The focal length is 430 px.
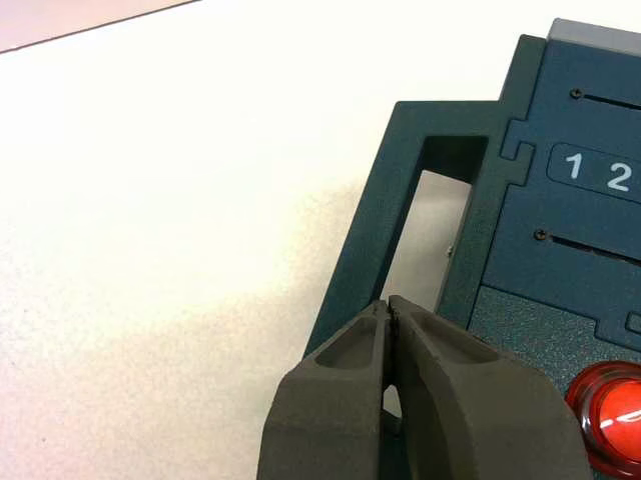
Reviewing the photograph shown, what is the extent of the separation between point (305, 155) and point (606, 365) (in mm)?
185

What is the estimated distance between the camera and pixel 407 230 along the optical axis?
0.765 ft

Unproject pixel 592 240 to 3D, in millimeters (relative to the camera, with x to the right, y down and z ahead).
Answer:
(89, 0, 134)

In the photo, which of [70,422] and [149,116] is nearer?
[70,422]

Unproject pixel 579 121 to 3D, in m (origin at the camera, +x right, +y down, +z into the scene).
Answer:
(0.092, -0.042, 0.145)

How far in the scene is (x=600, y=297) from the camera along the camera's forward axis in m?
0.129

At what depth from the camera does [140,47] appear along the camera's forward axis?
301 millimetres

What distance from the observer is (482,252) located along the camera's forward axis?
5.50 inches

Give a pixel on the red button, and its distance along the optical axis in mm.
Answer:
[628, 414], 112 mm

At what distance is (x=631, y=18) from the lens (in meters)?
0.239

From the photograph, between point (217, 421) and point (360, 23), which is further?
point (360, 23)

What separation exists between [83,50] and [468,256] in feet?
0.991

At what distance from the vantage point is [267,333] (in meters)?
0.233

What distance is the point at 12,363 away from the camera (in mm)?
257

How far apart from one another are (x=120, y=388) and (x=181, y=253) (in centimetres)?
7.9

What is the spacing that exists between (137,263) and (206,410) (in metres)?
0.093

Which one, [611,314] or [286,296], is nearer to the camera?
[611,314]

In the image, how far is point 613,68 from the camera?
0.148 metres
